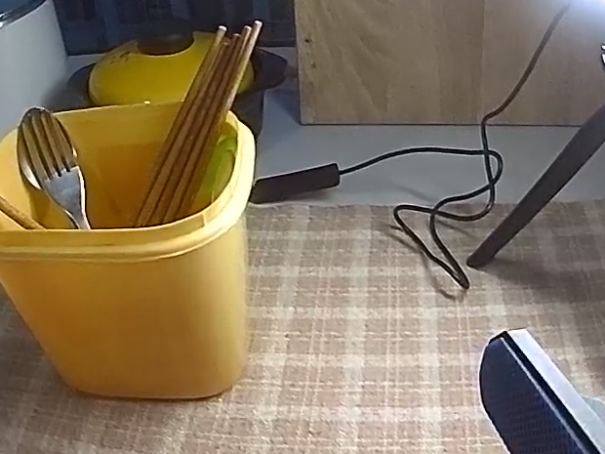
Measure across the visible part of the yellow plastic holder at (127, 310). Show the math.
True span ≈ 17.1 cm
Edge pixels: (100, 395), (109, 106)
Span in the image = √((109 − 100)² + (395 − 106)²) = 289 px
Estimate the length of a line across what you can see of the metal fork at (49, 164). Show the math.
True span ≈ 6.2 cm
Edge pixels: (33, 108), (62, 209)
Span in the image = √((62 − 33)² + (209 − 108)²) = 105 px
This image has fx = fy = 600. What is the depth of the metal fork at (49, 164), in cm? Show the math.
Depth = focal length × true span / span in the image = 600 × 6.2 / 105 = 35.4 cm
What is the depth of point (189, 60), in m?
0.497
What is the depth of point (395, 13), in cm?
51.4
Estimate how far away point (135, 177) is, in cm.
36.2
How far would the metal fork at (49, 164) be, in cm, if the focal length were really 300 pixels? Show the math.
Depth = focal length × true span / span in the image = 300 × 6.2 / 105 = 17.7 cm
